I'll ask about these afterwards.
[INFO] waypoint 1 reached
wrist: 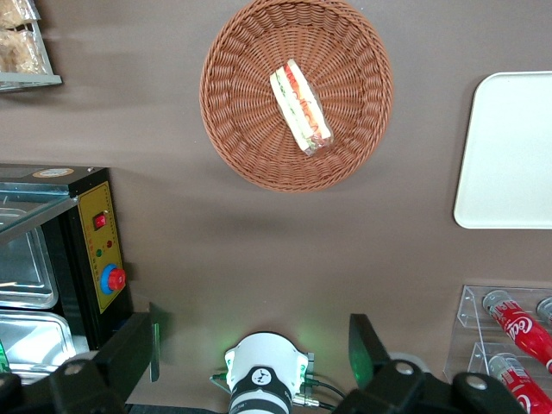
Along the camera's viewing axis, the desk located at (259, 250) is 67 centimetres out.
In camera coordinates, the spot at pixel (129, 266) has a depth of 70 centimetres.
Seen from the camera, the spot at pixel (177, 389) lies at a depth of 82 centimetres.
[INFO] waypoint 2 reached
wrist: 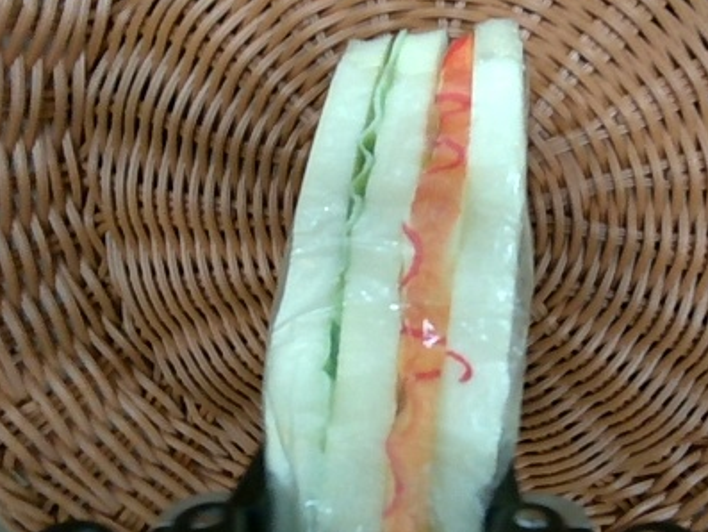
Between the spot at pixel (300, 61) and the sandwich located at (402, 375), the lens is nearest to the sandwich located at (402, 375).
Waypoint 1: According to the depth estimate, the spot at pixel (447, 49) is 52 centimetres from the camera.
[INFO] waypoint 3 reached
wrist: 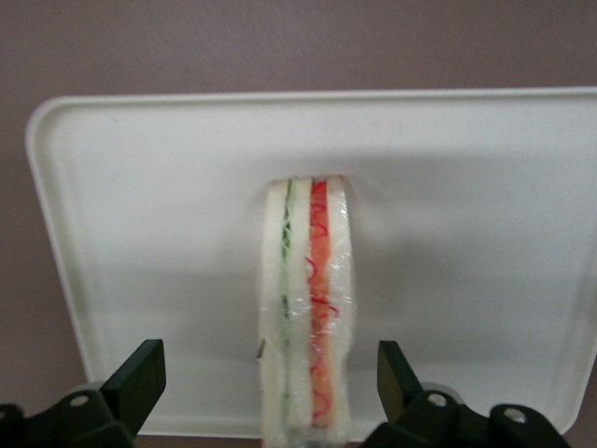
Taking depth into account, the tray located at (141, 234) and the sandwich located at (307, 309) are 14 centimetres apart.
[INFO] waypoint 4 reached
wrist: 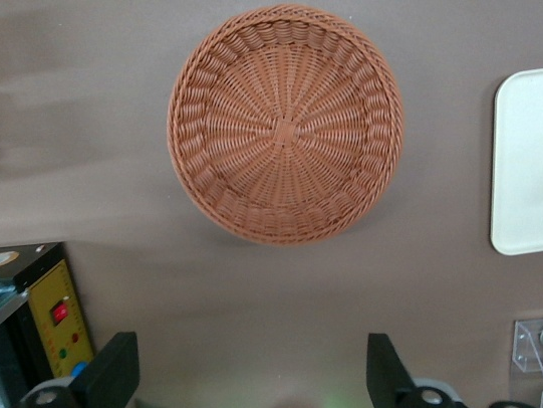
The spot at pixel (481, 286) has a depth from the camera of 60 centimetres.
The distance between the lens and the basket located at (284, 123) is 52 centimetres.
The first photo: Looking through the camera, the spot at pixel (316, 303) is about 70 centimetres away.
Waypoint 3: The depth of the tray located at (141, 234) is 25 centimetres.
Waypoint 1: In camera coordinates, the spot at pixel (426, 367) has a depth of 74 centimetres.
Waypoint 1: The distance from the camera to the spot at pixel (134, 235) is 67 centimetres.
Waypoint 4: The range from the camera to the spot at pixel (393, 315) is 62 centimetres.
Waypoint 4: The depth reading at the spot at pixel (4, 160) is 55 centimetres.
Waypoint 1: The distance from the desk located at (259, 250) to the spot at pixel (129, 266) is 28 centimetres.
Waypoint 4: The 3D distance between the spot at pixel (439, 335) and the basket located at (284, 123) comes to 43 centimetres.
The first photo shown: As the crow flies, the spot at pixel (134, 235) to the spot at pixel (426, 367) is 69 centimetres.
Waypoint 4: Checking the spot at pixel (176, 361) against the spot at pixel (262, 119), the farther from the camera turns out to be the spot at pixel (176, 361).
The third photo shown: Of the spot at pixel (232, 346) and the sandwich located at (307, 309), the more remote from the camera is the spot at pixel (232, 346).
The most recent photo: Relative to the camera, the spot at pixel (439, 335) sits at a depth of 63 centimetres.
